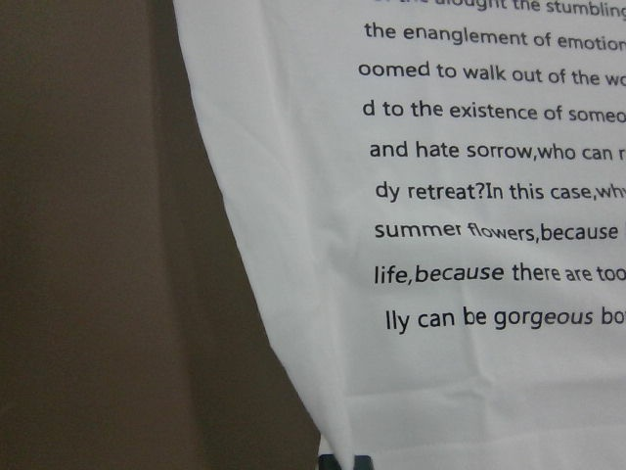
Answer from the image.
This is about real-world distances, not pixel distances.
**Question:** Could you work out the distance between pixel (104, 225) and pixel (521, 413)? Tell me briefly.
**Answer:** Looks like 8.6 inches.

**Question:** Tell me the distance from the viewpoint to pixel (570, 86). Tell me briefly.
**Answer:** Maybe 10.2 inches.

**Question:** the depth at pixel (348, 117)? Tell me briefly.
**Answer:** 9.3 inches or so.

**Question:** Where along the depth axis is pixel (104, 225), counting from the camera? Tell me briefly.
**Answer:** I'd estimate 8.3 inches.

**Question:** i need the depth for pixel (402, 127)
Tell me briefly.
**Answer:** The camera is 9.5 inches from pixel (402, 127).

